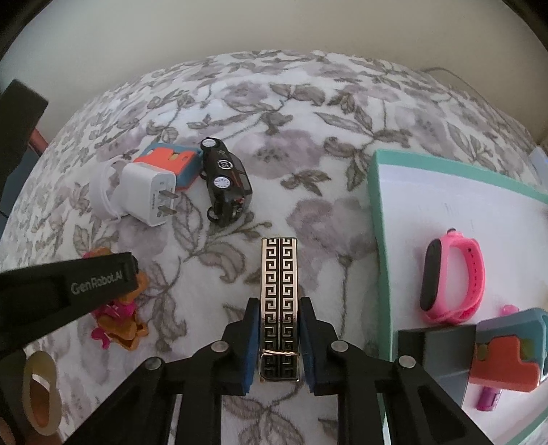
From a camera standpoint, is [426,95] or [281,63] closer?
[426,95]

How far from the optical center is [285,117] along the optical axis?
204 millimetres

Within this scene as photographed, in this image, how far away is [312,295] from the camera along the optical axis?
0.12 meters

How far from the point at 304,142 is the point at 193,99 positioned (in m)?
0.18

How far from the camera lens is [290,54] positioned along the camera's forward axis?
0.983ft

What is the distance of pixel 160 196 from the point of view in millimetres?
150

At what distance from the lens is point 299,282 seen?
0.13m

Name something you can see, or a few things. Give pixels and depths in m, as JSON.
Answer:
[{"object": "pink watch", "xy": [454, 277], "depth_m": 0.111}, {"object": "teal-rimmed white tray", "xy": [378, 215], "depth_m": 0.120}]

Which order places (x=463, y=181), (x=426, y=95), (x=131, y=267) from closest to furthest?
(x=131, y=267) < (x=463, y=181) < (x=426, y=95)

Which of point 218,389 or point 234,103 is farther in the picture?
point 234,103

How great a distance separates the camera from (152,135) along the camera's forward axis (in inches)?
9.06

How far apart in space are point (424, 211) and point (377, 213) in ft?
0.17

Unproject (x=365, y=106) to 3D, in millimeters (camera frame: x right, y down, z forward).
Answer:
(95, -126, 201)

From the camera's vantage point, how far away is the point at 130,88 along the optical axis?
374 mm

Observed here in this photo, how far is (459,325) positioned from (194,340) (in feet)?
0.51

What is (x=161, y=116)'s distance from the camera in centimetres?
23.1

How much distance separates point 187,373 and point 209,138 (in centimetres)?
15.4

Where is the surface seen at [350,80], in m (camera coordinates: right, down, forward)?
(0.097, -0.188, 0.236)
